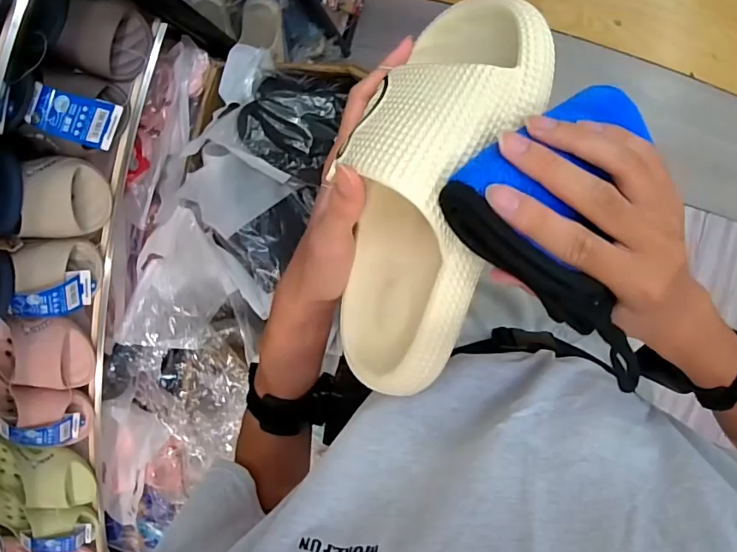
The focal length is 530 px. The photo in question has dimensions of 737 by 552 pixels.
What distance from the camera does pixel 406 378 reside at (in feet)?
0.987

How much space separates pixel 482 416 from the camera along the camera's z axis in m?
0.347

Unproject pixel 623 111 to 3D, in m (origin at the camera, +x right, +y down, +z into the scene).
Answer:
(0.149, -0.097, 0.273)

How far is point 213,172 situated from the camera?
680 mm

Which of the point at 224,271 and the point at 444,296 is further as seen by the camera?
the point at 224,271

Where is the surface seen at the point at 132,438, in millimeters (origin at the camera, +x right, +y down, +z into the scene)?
(-412, 280, 810)

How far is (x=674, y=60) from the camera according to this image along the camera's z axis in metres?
1.368

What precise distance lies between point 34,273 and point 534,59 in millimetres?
619

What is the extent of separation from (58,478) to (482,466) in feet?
2.220

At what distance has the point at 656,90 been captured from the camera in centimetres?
139.3

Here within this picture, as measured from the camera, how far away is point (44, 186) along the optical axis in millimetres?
567

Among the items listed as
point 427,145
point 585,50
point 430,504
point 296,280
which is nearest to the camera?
point 427,145

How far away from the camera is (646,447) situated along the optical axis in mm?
321

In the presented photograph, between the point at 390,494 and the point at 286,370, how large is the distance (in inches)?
5.15

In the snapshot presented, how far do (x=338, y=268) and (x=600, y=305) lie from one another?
0.483ft

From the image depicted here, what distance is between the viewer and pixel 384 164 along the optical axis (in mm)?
249

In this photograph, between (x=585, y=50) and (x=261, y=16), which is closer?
(x=261, y=16)

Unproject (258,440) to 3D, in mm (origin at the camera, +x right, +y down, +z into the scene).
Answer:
(-93, 135, 413)

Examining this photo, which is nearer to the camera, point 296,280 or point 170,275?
point 296,280

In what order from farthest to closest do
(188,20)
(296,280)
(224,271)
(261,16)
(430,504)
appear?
(261,16)
(224,271)
(188,20)
(296,280)
(430,504)

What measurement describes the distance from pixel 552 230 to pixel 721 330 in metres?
0.186

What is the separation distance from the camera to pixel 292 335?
0.367 metres

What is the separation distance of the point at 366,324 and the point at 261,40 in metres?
0.888
